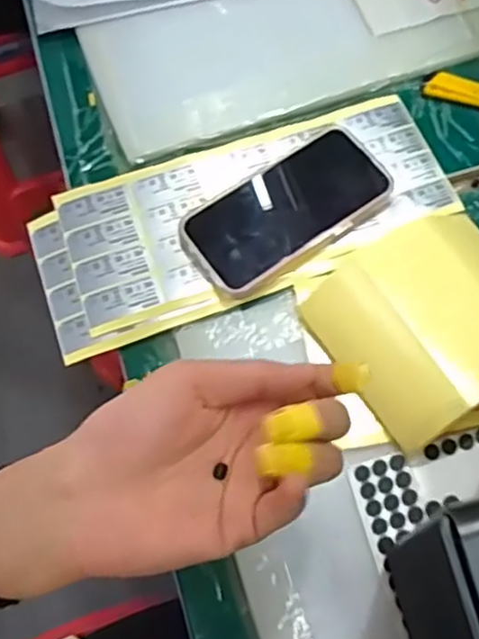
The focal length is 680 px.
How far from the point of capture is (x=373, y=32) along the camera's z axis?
1.792 ft

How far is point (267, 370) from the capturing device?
28.9 centimetres

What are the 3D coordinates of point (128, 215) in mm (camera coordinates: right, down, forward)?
(-79, -77, 505)

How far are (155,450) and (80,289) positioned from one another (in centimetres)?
23.9

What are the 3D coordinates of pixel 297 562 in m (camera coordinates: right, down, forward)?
(0.036, 0.145, 0.408)

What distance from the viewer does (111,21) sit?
0.576m

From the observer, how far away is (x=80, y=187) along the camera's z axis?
0.518 meters

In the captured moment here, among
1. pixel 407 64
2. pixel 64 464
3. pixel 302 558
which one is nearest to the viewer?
pixel 64 464

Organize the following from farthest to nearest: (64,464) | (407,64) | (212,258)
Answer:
(407,64) → (212,258) → (64,464)

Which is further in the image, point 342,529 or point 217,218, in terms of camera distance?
point 217,218

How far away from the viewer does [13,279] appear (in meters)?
1.360

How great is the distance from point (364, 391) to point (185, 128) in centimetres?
24.5

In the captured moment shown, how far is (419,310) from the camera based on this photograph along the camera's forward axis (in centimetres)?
43.0

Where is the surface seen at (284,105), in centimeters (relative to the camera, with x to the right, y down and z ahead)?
(3.6, -16.6, 52.5)

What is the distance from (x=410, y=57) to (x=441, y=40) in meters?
0.031

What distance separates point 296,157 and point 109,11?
8.42 inches

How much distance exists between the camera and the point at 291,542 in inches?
16.28

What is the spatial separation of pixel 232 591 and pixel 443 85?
402 millimetres

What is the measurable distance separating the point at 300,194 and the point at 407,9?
0.202m

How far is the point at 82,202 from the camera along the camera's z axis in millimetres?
513

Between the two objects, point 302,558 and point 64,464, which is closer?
point 64,464

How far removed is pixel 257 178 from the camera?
0.496 meters

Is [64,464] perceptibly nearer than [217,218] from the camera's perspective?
Yes
